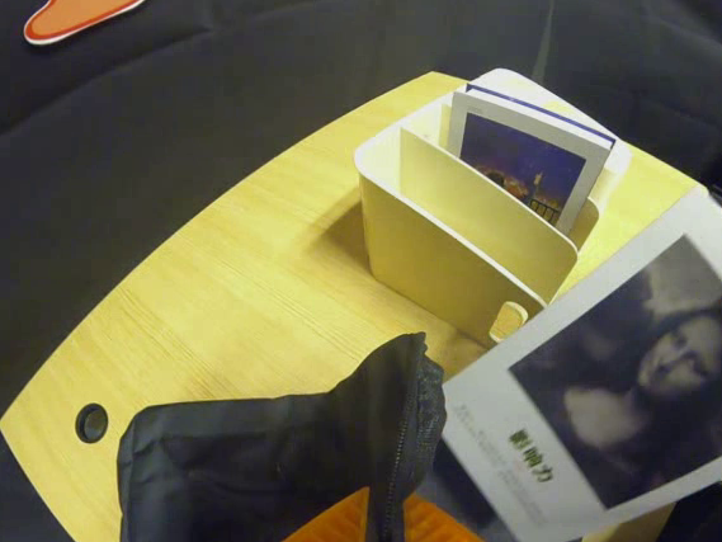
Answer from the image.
point 387,267 range from camera: 45.5 cm
point 250,380 range from camera: 41.7 cm
point 235,250 range from camera: 53.4 cm
point 306,199 range from camera: 58.5 cm
